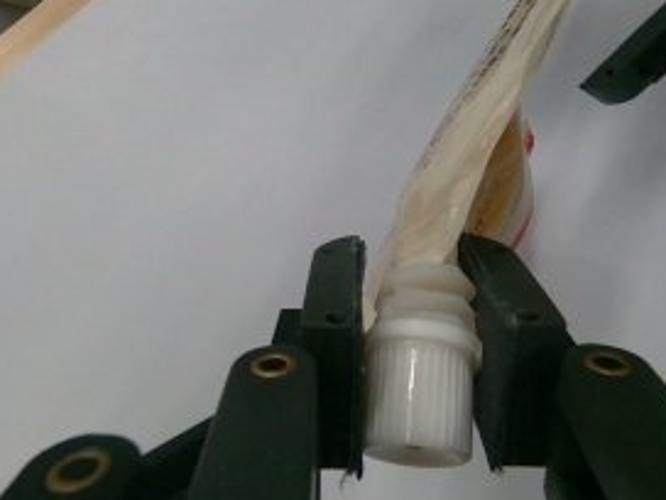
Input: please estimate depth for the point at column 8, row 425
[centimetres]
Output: 22.7 centimetres
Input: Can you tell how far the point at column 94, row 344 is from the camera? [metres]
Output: 0.241 metres
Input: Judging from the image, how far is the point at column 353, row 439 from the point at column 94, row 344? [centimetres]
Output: 19.4 centimetres
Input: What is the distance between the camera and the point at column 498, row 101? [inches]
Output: 4.0 inches
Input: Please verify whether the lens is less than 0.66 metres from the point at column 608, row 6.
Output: yes
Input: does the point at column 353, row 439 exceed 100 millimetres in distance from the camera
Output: no
